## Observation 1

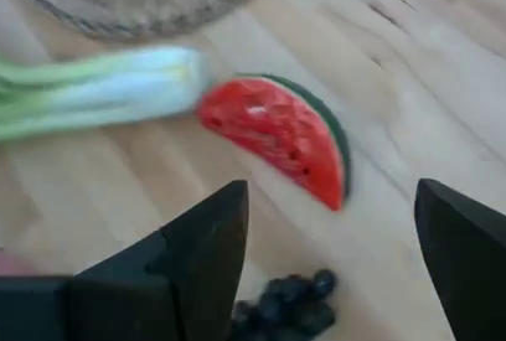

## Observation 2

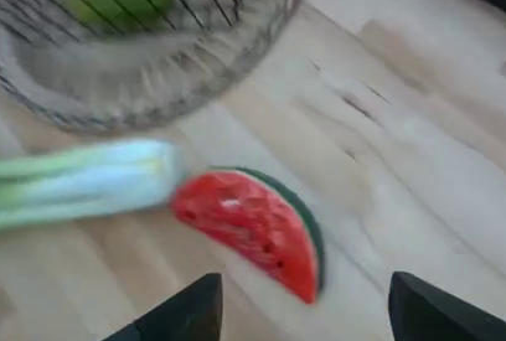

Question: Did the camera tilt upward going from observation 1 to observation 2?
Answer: yes

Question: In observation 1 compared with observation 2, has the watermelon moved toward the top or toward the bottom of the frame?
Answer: toward the top

